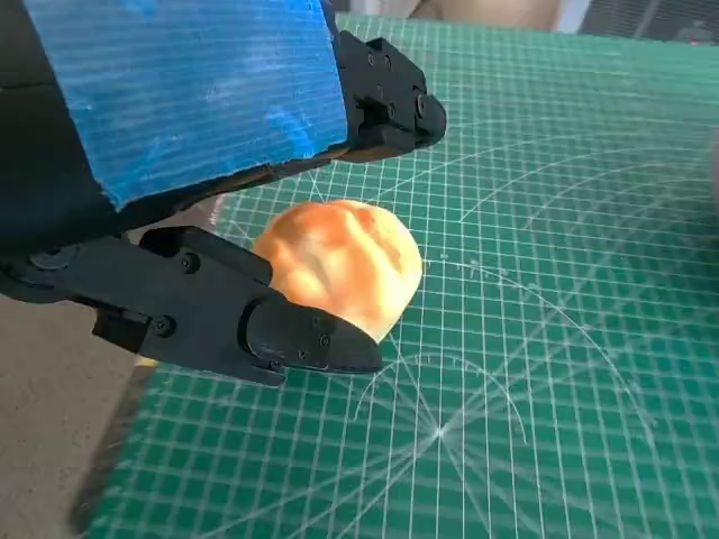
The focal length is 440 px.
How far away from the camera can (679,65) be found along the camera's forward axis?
0.334 metres

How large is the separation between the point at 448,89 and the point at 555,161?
9.4 cm

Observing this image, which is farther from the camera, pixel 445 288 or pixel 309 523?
pixel 445 288

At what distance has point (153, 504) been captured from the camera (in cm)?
15.8

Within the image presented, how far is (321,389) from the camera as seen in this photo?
0.184 m

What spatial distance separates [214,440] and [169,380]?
0.109 ft

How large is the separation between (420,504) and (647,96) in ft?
1.045

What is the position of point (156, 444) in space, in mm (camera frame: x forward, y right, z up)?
(170, -78, -67)

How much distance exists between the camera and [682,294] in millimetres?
215

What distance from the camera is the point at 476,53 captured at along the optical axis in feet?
1.116

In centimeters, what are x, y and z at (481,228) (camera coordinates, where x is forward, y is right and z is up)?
(23.7, 6.6, 2.4)

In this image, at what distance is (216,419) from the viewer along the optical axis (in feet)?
0.576

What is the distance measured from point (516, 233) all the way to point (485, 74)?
15.3cm

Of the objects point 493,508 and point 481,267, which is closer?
point 493,508

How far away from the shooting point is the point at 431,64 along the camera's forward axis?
329mm

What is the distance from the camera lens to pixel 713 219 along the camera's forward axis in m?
0.245
